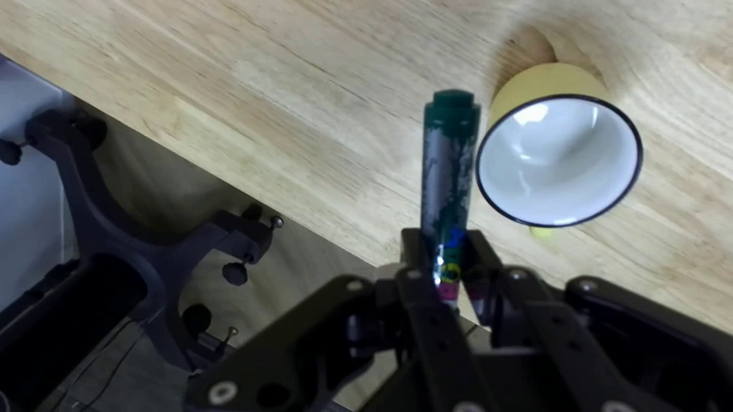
**Tell me the distance from the viewpoint to the yellow cup at (550, 82). Measure in millimeters.**
265 millimeters from the camera.

**Tell me the distance from the viewpoint to the dark wheeled stand at (155, 252). Measure in millimeters.**
1314 millimeters from the camera.

**Tell me the distance from the viewpoint to the point at (468, 368). Measure in millimeters.**
81 millimeters from the camera.

**Tell me the distance from the viewpoint to the point at (578, 183). Measure in millimeters.**
303 millimeters from the camera.

**Tell me the distance from the viewpoint to the point at (30, 111). Measure in millimeters.**
1240 millimeters from the camera.

**Tell me the distance from the viewpoint to the point at (274, 191). Measure in millimeters.**
456 millimeters from the camera.

**For this image, is the camera closer to the point at (309, 273) or not, when compared with the point at (607, 31)?**
No

